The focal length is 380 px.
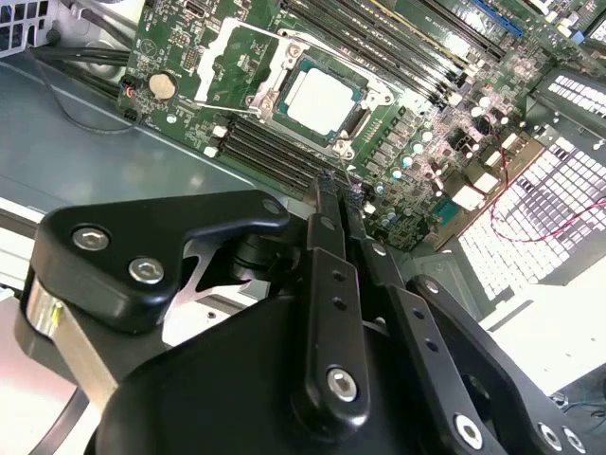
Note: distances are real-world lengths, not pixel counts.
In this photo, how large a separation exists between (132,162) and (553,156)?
31.1cm

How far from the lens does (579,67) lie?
23.6 cm

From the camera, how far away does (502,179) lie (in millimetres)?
310

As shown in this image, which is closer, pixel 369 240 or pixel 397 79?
pixel 369 240

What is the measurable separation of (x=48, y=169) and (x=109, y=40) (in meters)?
0.135

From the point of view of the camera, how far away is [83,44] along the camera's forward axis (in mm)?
297

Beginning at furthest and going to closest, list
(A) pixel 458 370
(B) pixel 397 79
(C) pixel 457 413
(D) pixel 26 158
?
(B) pixel 397 79, (D) pixel 26 158, (A) pixel 458 370, (C) pixel 457 413

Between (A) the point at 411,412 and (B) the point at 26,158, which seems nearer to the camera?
(A) the point at 411,412

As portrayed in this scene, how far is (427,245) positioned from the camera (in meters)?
0.366

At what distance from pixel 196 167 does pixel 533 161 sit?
0.884 feet

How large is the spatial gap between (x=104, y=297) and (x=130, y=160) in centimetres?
23.2

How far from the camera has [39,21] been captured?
0.270 metres

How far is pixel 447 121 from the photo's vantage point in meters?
0.307

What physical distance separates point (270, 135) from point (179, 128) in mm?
77

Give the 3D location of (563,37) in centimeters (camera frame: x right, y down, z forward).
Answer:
(14.7, -10.5, 20.7)

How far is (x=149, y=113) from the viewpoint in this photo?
311 millimetres

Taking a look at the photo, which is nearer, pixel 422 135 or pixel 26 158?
pixel 26 158

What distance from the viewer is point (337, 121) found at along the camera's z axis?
0.303m

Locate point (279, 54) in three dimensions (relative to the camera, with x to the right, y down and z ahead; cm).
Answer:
(-1.6, -12.6, 27.6)

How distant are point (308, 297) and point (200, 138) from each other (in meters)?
0.271

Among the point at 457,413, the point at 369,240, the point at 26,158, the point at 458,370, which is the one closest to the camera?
the point at 457,413

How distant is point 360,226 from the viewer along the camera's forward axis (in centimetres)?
14.0

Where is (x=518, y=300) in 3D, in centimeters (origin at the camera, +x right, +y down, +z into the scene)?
(14.2, 4.9, 24.3)
